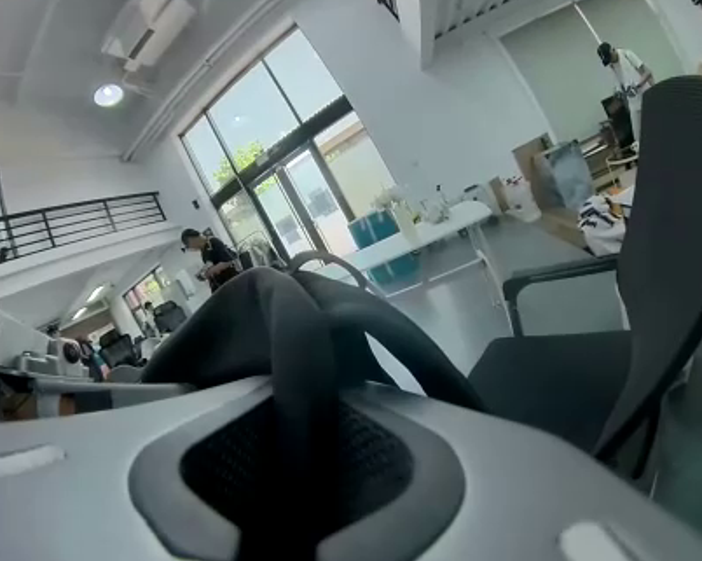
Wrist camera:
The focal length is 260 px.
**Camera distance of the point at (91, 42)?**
about 1849 millimetres

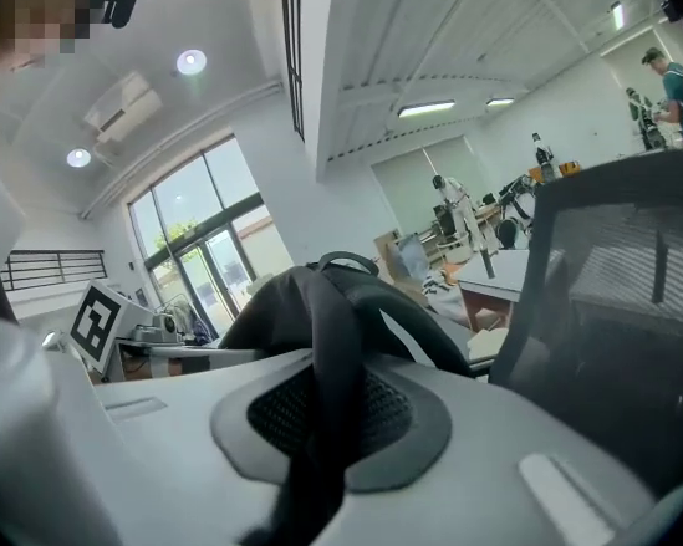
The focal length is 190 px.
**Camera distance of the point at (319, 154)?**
about 2603 millimetres

